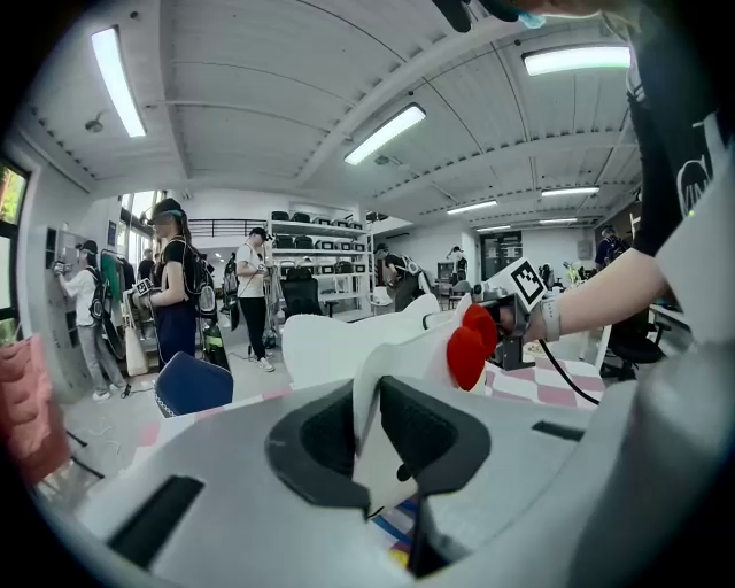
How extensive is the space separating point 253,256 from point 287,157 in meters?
1.80

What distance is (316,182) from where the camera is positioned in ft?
10.18

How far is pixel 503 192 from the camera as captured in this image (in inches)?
129.22

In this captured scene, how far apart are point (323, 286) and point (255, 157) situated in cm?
292.0

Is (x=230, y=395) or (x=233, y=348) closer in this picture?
(x=230, y=395)

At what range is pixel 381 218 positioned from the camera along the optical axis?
5.59 metres

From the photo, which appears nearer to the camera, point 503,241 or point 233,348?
point 233,348

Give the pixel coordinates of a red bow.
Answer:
(467,349)

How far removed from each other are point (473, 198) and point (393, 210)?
219.8 centimetres

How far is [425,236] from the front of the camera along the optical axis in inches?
222.77

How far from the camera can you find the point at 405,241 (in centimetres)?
592.2

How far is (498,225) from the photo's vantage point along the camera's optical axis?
16.934ft

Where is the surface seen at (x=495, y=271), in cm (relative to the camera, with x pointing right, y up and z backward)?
(489.3, 81.1, -587.0)

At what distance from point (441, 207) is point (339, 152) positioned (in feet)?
11.65

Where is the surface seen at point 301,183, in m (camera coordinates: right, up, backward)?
(-1.252, 2.017, -2.773)

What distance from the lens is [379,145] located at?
67.99 inches

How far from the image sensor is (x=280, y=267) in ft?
8.05

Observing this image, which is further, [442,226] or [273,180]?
[442,226]
